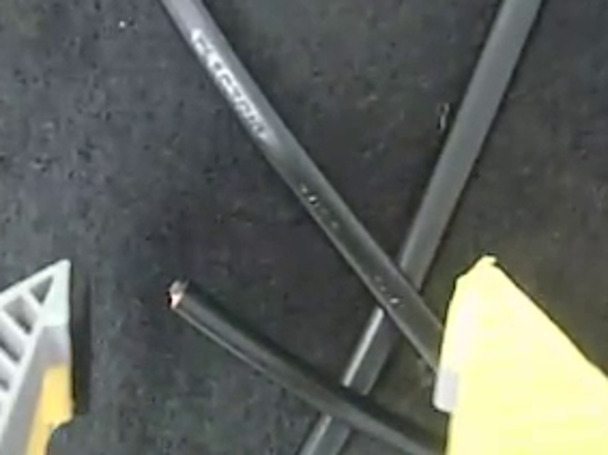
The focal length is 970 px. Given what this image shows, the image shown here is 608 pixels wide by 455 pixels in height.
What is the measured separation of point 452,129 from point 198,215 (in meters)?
0.036

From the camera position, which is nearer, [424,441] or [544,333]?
[544,333]

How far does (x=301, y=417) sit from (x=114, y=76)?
0.184 feet

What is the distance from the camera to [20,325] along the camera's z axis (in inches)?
4.32

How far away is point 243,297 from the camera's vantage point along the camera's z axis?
140mm

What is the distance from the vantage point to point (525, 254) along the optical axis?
5.66 inches

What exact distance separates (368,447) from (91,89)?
6.5cm

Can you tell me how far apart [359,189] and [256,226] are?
15mm

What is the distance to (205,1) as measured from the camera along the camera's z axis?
130 mm

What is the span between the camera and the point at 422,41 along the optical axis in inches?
5.32

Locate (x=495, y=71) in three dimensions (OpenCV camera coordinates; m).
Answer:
(0.025, -0.021, 0.136)

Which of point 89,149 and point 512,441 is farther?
point 89,149

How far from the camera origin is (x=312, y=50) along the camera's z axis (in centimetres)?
13.3

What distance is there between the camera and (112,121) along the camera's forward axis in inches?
5.20

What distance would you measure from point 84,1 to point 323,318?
0.183ft

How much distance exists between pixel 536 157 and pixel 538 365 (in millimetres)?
35

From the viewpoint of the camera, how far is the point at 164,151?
0.440 feet

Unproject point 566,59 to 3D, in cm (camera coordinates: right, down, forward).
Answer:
(3.5, -2.3, 13.8)

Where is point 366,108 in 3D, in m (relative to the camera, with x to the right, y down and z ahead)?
(0.008, -0.016, 0.136)

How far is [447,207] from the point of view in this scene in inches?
5.51
